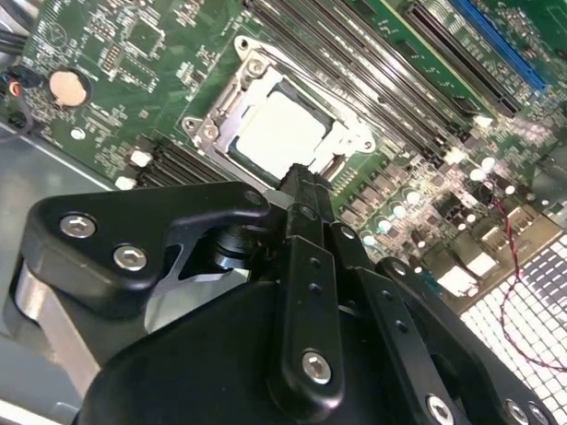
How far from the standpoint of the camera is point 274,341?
0.069 m

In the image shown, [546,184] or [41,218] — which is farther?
[546,184]

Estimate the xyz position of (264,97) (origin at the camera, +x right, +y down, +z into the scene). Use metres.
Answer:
(-0.011, -0.065, 0.204)

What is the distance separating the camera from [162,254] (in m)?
0.074

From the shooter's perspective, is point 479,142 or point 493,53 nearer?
point 493,53

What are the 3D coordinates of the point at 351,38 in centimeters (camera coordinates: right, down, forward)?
(3.7, -9.4, 19.6)

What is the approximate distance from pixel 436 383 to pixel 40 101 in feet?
0.802

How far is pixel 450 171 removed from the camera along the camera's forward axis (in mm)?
235

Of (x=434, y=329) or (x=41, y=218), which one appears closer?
(x=41, y=218)

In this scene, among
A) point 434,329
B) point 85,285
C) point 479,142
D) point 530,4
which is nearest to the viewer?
point 85,285

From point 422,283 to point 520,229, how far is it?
167 millimetres

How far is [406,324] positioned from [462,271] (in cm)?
17.6

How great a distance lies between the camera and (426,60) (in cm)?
18.3

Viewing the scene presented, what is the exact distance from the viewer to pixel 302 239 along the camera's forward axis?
100 millimetres

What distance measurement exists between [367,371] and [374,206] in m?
0.181

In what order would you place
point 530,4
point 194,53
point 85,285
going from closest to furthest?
point 85,285, point 530,4, point 194,53

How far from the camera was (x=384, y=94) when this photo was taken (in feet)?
0.692

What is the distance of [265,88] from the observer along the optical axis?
20.3 cm

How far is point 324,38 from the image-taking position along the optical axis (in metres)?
0.196

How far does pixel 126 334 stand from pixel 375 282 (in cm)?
6.1

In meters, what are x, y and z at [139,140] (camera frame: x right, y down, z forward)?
(-0.083, -0.041, 0.208)

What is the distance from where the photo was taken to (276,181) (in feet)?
0.763

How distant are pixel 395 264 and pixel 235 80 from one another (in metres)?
0.138
